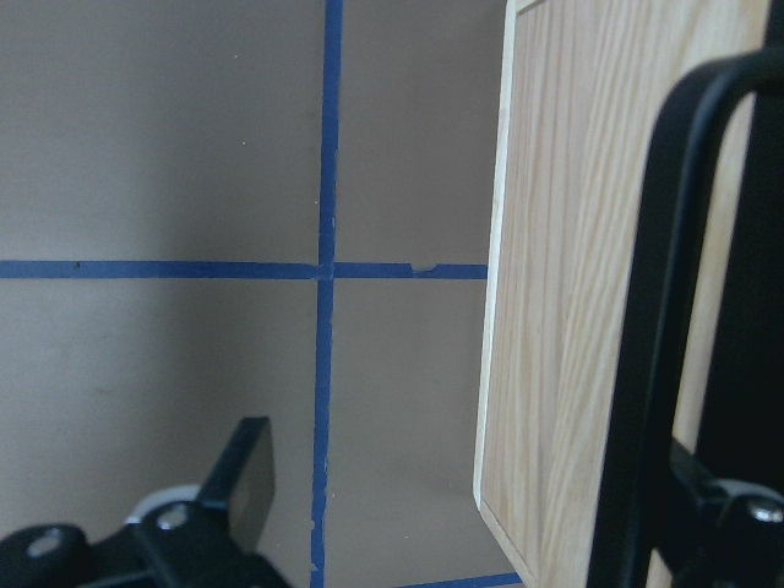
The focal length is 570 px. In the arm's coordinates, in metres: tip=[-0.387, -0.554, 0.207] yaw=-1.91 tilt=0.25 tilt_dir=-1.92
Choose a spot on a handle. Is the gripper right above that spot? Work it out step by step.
Handle: at (655, 308)
Where the gripper would land: (345, 288)
Offset right in the picture ~ 0.025 m
Offset up in the picture ~ 0.045 m, after correcting for the viewing angle (in raw pixels, the point is below the landing spot)
Picture right, in the arm's axes = (cos(yaw), sin(yaw)) = (cos(-1.91), sin(-1.91)) = (-0.333, -0.943)
Picture up, in the arm's axes = (-sin(yaw), cos(yaw)) = (0.943, -0.333)
Move = offset right * picture right + offset up * picture up = 0.025 * (-0.333, -0.943) + 0.045 * (0.943, -0.333) = (0.034, -0.039) m
Goal = tip + move = (-0.387, -0.554) + (0.034, -0.039) = (-0.353, -0.593) m
Length of the move = sqrt(0.034**2 + (-0.039)**2) = 0.052 m
Lined up (within 0.02 m)? 0.052 >= 0.02, so no
